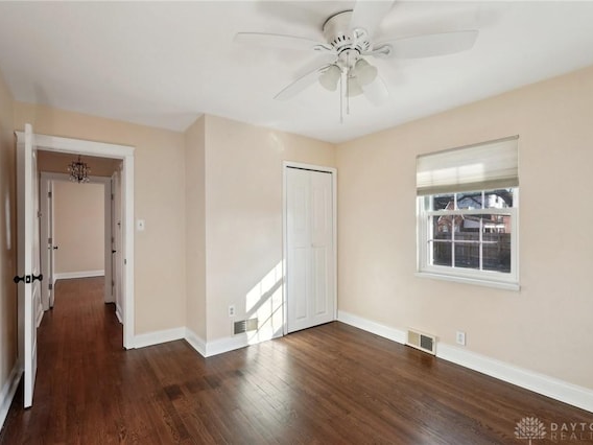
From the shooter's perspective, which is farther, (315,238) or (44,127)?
(315,238)

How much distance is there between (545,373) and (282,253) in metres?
2.64

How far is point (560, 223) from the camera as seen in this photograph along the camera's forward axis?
2346mm

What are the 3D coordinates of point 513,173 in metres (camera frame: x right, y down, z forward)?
(1.85, -0.41, 2.60)

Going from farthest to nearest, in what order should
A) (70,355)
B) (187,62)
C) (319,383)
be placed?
1. (70,355)
2. (319,383)
3. (187,62)

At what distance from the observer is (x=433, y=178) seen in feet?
10.4

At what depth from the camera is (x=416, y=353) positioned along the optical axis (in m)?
3.16

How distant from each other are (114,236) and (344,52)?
15.7 feet

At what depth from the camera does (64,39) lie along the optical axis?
6.16 feet

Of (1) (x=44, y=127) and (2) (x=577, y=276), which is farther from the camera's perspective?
(1) (x=44, y=127)

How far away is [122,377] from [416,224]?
3210 millimetres

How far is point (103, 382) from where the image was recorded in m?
2.59

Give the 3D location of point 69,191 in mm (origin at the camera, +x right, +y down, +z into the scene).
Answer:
(-5655, -769, 7578)

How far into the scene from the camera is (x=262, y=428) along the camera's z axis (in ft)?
6.58

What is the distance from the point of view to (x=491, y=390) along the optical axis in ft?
8.07

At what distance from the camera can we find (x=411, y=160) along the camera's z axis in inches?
133

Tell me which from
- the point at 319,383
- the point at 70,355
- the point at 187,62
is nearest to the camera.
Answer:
the point at 187,62

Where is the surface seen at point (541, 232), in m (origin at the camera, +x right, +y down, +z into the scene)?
(1.96, 0.08, 2.44)

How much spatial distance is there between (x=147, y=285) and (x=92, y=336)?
1.04 meters

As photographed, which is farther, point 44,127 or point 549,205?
point 44,127

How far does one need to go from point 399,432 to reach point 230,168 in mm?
2735

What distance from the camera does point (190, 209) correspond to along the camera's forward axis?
3496mm

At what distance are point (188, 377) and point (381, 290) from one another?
7.50 feet
